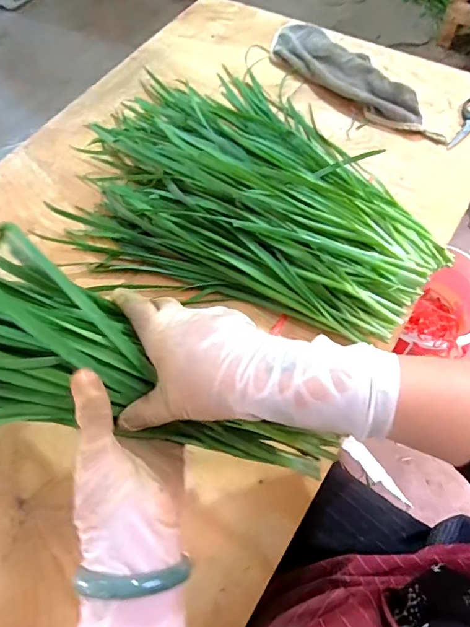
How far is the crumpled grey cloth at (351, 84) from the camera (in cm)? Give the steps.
Endpoints: (277, 31), (447, 138)
True span: about 30.7 cm
Span in the image = sqrt((447 - 277)^2 + (138 - 31)^2) = 201 px
Focal length: about 410 px
Depth = focal length * true span / span in the image = 410 * 30.7 / 201 = 62.6 cm
